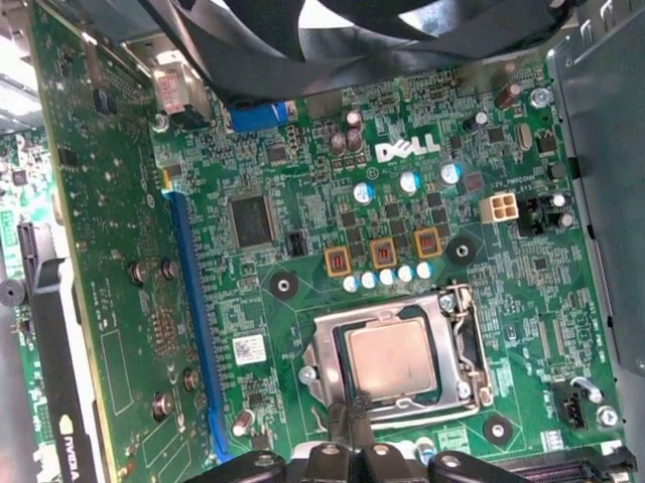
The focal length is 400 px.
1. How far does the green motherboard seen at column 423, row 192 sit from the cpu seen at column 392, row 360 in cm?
About 7.0 cm.
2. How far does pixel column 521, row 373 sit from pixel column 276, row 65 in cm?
About 14.9 cm.
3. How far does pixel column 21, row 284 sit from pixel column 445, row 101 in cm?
About 19.2 cm.
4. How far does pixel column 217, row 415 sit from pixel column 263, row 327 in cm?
About 3.8 cm.
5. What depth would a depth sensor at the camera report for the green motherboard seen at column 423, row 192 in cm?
About 16.5 cm.
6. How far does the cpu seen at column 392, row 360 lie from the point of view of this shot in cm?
About 15.9 cm.
